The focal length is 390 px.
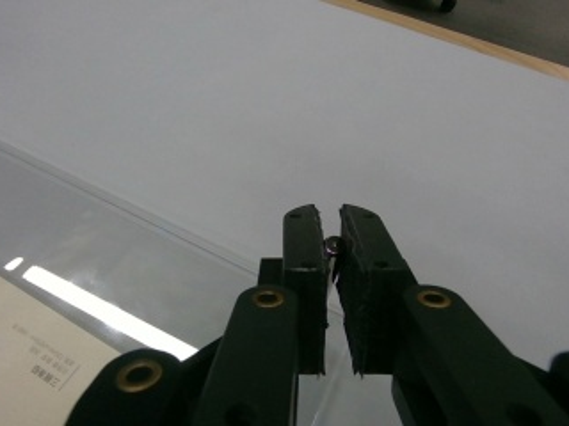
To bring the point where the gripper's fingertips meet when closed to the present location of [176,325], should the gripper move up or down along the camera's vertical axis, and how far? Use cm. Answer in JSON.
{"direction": "down", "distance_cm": 3.7}

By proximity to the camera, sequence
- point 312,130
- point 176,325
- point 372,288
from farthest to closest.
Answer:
point 312,130, point 176,325, point 372,288

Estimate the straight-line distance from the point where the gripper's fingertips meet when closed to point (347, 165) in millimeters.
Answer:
99

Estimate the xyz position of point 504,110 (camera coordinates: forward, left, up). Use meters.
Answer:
(0.239, -0.139, 0.065)

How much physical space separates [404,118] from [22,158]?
0.207 meters

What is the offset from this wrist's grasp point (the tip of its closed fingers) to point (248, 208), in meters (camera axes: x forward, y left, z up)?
(0.072, 0.029, 0.009)

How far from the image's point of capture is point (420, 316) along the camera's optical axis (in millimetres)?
65

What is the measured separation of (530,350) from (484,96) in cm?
16.5

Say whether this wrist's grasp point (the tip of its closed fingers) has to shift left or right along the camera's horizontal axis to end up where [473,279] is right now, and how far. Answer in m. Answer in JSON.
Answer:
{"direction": "right", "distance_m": 0.072}

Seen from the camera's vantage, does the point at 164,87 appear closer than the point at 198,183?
No

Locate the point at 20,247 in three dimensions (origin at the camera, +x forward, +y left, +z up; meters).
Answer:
(0.166, 0.111, -0.015)

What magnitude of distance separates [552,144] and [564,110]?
0.126ft

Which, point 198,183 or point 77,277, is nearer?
point 77,277

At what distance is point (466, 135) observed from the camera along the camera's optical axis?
8.81 inches

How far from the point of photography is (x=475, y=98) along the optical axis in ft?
0.801

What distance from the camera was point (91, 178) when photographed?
0.189 m

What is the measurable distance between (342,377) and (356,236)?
0.073 m

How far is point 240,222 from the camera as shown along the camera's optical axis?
179 mm

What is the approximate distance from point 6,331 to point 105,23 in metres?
0.214

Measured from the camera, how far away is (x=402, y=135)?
220mm

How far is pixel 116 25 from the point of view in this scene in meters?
0.268

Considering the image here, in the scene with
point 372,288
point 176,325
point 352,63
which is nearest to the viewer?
point 372,288

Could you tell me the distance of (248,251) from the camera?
0.560ft

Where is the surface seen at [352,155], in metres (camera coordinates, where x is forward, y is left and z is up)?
(0.209, -0.037, 0.031)

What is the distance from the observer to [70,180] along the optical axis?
0.617 ft

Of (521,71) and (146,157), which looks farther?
(521,71)

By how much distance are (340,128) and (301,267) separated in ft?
0.514
